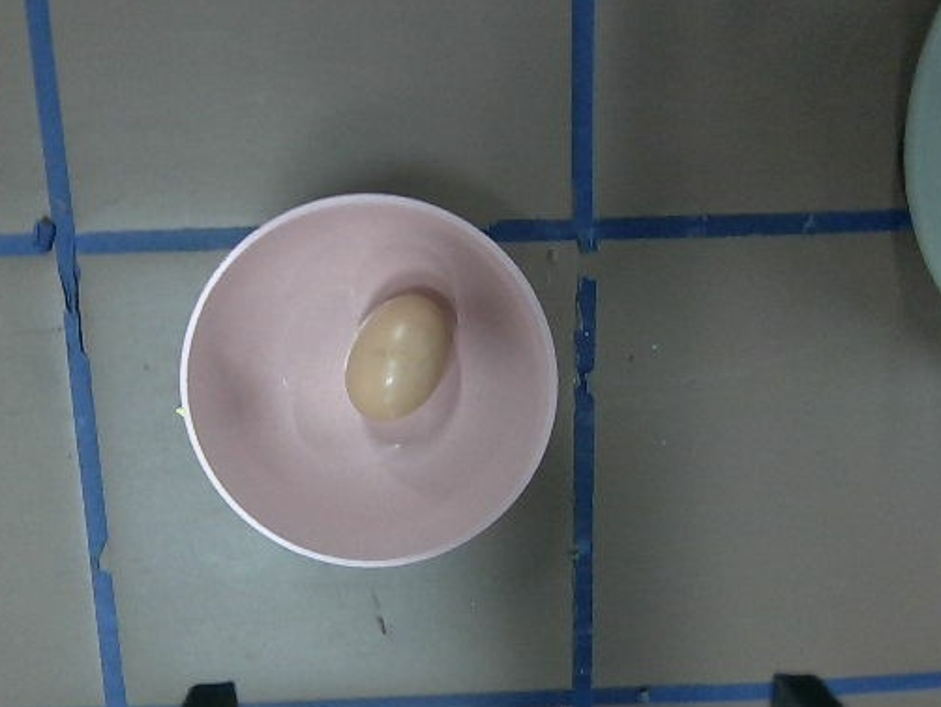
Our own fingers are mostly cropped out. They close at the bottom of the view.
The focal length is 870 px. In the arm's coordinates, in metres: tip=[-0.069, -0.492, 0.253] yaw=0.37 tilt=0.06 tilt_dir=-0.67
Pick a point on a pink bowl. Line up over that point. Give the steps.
Pink bowl: pixel (340, 486)
Going straight down, the gripper lands at: (443, 424)
Gap right in the image ~ -0.049 m
Gap up in the image ~ -0.023 m
Image right, in the arm's axes = (cos(yaw), sin(yaw)) = (cos(0.37), sin(0.37)) = (0.932, 0.362)
Image up, in the arm's axes = (-sin(yaw), cos(yaw)) = (-0.362, 0.932)
Move = gap right * image right + gap up * image up = -0.049 * (0.932, 0.362) + (-0.023) * (-0.362, 0.932) = (-0.037, -0.039) m
Goal = tip + move = (-0.069, -0.492) + (-0.037, -0.039) = (-0.106, -0.531) m
Length of the move = sqrt((-0.037)**2 + (-0.039)**2) = 0.054 m
Already lined up (within 0.02 m)? 0.054 >= 0.02, so no
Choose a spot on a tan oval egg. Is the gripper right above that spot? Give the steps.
Tan oval egg: pixel (398, 359)
Going straight down, the gripper lands at: (443, 424)
Gap right in the image ~ -0.020 m
Gap up in the image ~ 0.036 m
Image right, in the arm's axes = (cos(yaw), sin(yaw)) = (cos(0.37), sin(0.37)) = (0.932, 0.362)
Image up, in the arm's axes = (-sin(yaw), cos(yaw)) = (-0.362, 0.932)
Move = gap right * image right + gap up * image up = -0.020 * (0.932, 0.362) + 0.036 * (-0.362, 0.932) = (-0.032, 0.026) m
Goal = tip + move = (-0.069, -0.492) + (-0.032, 0.026) = (-0.101, -0.466) m
Length of the move = sqrt((-0.032)**2 + 0.026**2) = 0.041 m
Lined up (within 0.02 m)? 0.041 >= 0.02, so no
